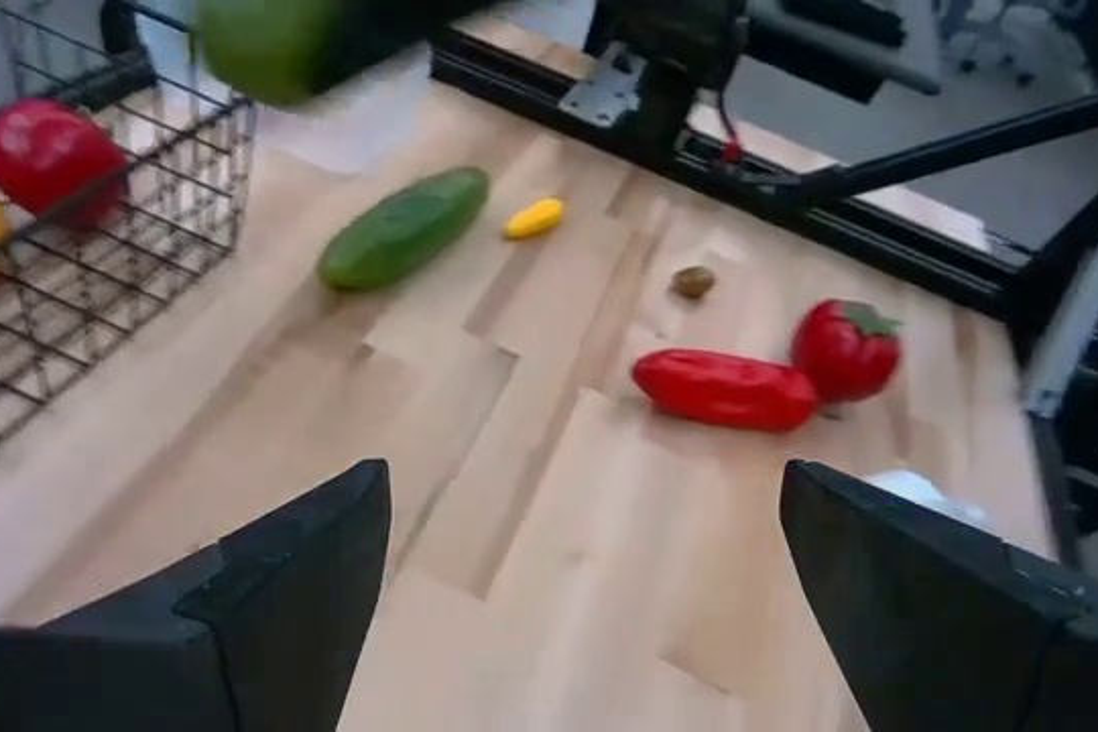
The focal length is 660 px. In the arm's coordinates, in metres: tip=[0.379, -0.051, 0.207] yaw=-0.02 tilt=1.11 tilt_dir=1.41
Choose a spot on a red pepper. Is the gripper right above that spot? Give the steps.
Red pepper: at (724, 389)
Spot straight below the gripper: below the picture
Error right in the picture ≈ 0.161 m
Error up in the picture ≈ 0.208 m
Picture right, in the arm's axes = (cos(yaw), sin(yaw)) = (cos(-0.02), sin(-0.02)) = (1.000, -0.020)
Picture up, in the arm's axes = (-sin(yaw), cos(yaw)) = (0.020, 1.000)
Move = error right × picture right + error up × picture up = 0.161 × (1.000, -0.020) + 0.208 × (0.020, 1.000) = (0.165, 0.205) m
New position = tip + move = (0.379, -0.051) + (0.165, 0.205) = (0.544, 0.154) m
Distance to move = √(0.165² + 0.205²) = 0.263 m
Lined up (within 0.02 m)? 0.263 ≥ 0.02, so no
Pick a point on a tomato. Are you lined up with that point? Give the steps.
Tomato: at (846, 342)
Spot straight below the gripper: below the picture
Error right in the picture ≈ 0.238 m
Error up in the picture ≈ 0.240 m
Picture right, in the arm's axes = (cos(yaw), sin(yaw)) = (cos(-0.02), sin(-0.02)) = (1.000, -0.020)
Picture up, in the arm's axes = (-sin(yaw), cos(yaw)) = (0.020, 1.000)
Move = error right × picture right + error up × picture up = 0.238 × (1.000, -0.020) + 0.240 × (0.020, 1.000) = (0.243, 0.235) m
New position = tip + move = (0.379, -0.051) + (0.243, 0.235) = (0.622, 0.184) m
Distance to move = √(0.243² + 0.235²) = 0.338 m
Lined up (within 0.02 m)? 0.338 ≥ 0.02, so no
